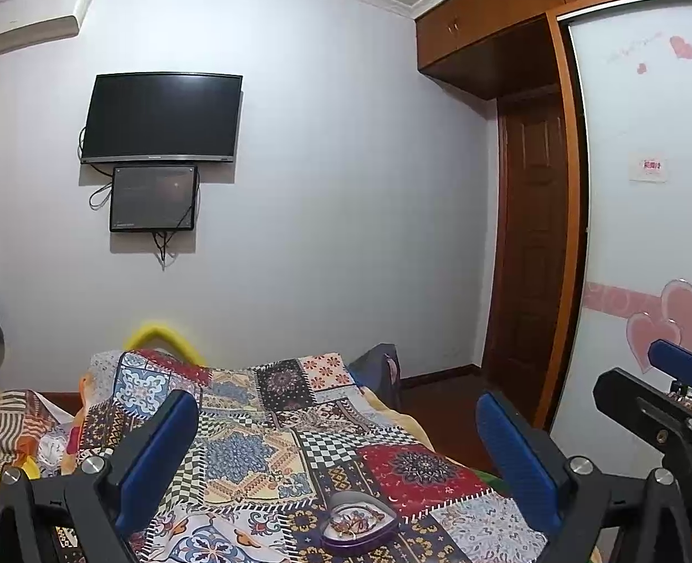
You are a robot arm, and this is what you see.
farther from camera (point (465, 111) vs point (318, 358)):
point (465, 111)
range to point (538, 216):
6.1 feet
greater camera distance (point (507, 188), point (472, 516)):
point (507, 188)
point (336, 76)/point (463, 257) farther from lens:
point (463, 257)
